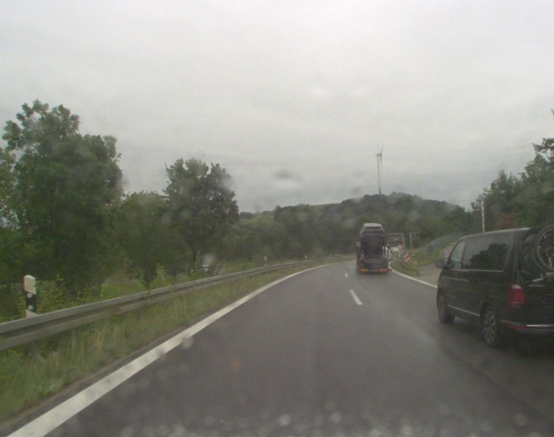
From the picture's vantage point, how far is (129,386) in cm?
572

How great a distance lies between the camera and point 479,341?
8359 mm

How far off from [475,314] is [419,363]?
2.41 m

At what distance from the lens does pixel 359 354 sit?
7354mm

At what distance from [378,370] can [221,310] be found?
7790 mm

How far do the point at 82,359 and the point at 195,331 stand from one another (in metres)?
3.40

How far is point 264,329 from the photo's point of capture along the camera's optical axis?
32.7 ft

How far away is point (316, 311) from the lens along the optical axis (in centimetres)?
1309

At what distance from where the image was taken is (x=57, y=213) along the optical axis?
29.0 metres

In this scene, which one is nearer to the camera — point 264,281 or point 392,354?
point 392,354

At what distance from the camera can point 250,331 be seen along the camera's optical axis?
975 cm

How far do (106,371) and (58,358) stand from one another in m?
0.65

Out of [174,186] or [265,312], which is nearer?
[265,312]

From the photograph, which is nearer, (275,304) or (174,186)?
(275,304)

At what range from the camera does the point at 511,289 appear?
6.65 metres

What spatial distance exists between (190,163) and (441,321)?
2967 cm

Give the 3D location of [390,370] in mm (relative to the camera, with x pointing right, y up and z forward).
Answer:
(1502, -1974, 6409)

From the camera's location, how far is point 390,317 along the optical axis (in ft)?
38.7

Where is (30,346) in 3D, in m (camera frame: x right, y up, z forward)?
(-3.39, -1.76, 6.96)

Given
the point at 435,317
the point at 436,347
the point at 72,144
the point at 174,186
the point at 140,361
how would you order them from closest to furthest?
the point at 140,361 → the point at 436,347 → the point at 435,317 → the point at 72,144 → the point at 174,186

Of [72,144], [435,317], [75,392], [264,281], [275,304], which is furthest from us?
[72,144]

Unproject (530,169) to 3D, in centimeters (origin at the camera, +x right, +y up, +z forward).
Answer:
(3766, 702, 7374)

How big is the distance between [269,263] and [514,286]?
2619 centimetres
